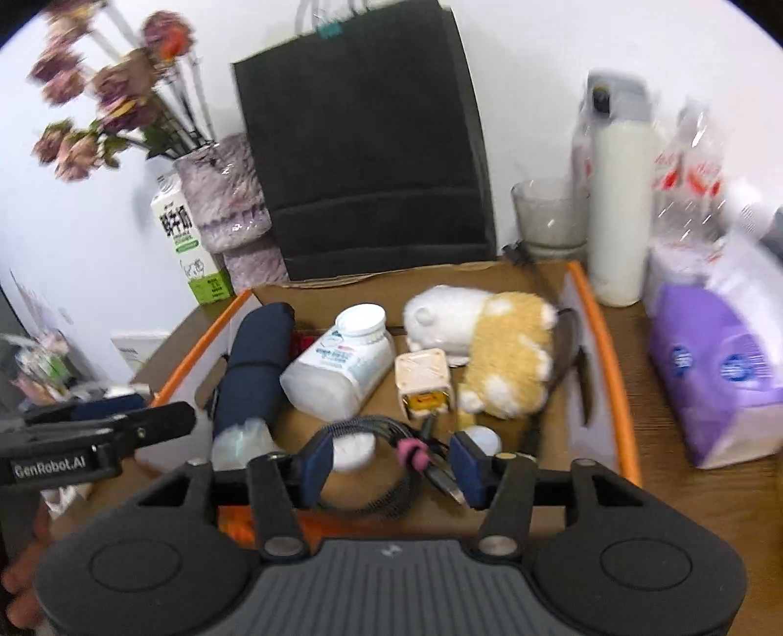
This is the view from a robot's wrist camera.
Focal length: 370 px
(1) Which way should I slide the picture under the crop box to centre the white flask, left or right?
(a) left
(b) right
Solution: a
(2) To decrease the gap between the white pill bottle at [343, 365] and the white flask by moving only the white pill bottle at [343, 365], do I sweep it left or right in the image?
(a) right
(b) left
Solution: a
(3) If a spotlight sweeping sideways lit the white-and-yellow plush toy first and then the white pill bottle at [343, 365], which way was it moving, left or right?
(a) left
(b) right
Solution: a
